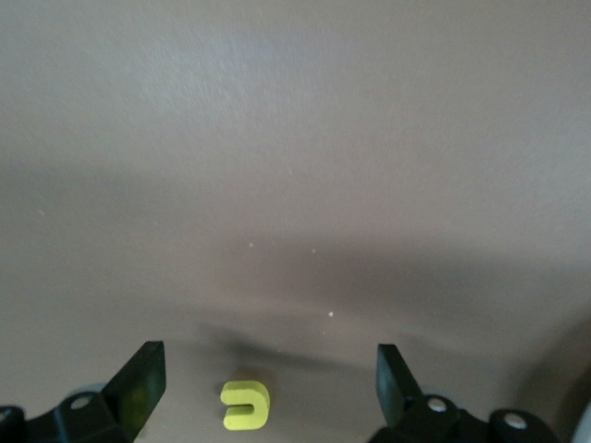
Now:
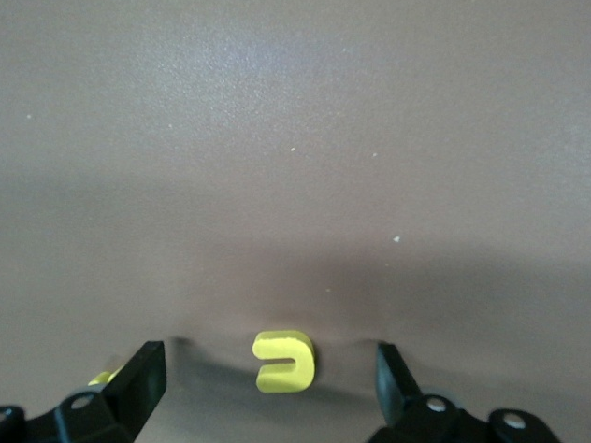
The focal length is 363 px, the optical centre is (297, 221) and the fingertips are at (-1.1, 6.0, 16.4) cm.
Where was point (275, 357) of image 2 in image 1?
[238, 403]
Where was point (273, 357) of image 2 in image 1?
[236, 403]
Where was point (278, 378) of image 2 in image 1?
[240, 419]
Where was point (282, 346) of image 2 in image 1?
[243, 395]
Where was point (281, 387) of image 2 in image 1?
[242, 426]
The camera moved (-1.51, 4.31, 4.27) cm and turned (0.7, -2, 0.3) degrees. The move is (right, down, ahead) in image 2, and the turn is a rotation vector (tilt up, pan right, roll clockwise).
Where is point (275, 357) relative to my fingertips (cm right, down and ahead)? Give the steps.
In image 1: (238, 403)
Lens distortion: small
With the camera's turn undone = (238, 403) rotated by (-0.7, 2, -0.3) degrees = (252, 408)
Parallax in y = 408 - 357 = 51 px
Pixels from centre = 408 - 221 = 187 px
Depth = (focal length * move down - pixels from centre * move ahead) / parallax = (363 * 4.31 - 187 * 4.27) / 51 = (1564.53 - 798.49) / 51 = 766.04 / 51 = 15.0 cm
Right of the camera = (x - centre x) * depth / focal length = (275 - 297) * 15.0 / 363 = -0.9 cm
Down from the camera = (y - centre y) * depth / focal length = (357 - 221) * 15.0 / 363 = 5.6 cm
Offset = (right, down, depth) - fingertips = (-0.9, 5.6, 15.0) - (-1.1, 6.0, 16.4) = (0.2, -0.4, -1.4) cm
Is that point where the fingertips would close? yes
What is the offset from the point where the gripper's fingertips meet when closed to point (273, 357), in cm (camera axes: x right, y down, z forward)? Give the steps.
In image 1: (236, 403)
Lens distortion: small
With the camera's turn undone = (236, 403) rotated by (-0.7, 2, -0.3) degrees = (250, 408)
Parallax in y = 408 - 357 = 51 px
Pixels from centre = 408 - 221 = 187 px
Depth = (focal length * move down - pixels from centre * move ahead) / parallax = (363 * 4.31 - 187 * 4.27) / 51 = (1564.53 - 798.49) / 51 = 766.04 / 51 = 15.0 cm
Right of the camera = (x - centre x) * depth / focal length = (273 - 297) * 15.0 / 363 = -1.0 cm
Down from the camera = (y - centre y) * depth / focal length = (357 - 221) * 15.0 / 363 = 5.6 cm
Offset = (right, down, depth) - fingertips = (-1.0, 5.6, 15.0) - (-1.1, 6.0, 16.4) = (0.1, -0.4, -1.4) cm
Is that point where the fingertips would close? yes
